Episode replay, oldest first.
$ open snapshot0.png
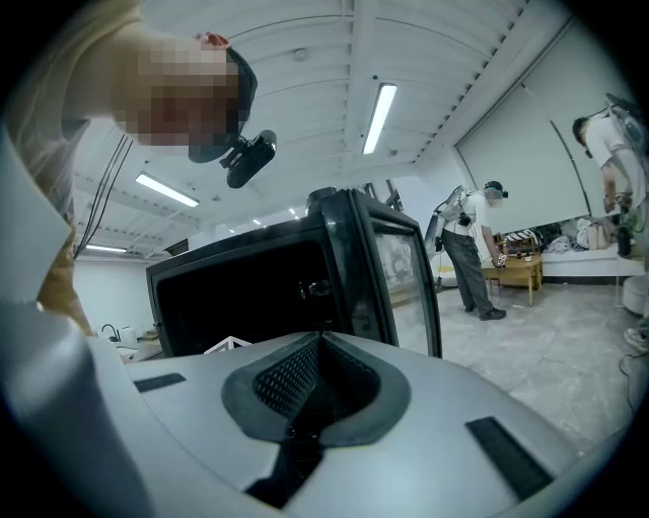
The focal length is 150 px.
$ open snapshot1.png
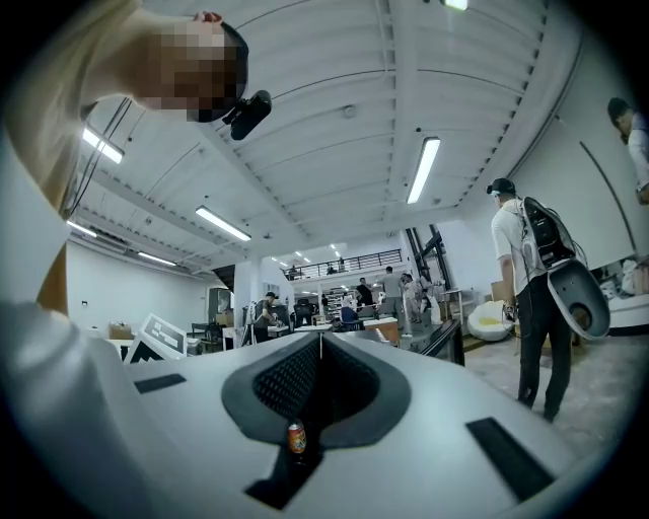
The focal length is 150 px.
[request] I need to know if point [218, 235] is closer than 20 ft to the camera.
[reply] yes
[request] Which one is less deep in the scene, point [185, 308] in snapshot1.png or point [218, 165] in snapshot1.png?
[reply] Going with point [218, 165] in snapshot1.png.
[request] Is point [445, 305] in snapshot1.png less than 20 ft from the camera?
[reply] yes
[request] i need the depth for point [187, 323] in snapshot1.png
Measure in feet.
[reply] The camera is 12.6 ft from point [187, 323] in snapshot1.png.
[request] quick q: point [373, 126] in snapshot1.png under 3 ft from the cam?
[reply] no
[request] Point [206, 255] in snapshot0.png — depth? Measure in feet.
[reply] About 0.7 ft from the camera.
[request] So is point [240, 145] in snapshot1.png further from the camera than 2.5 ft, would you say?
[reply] yes
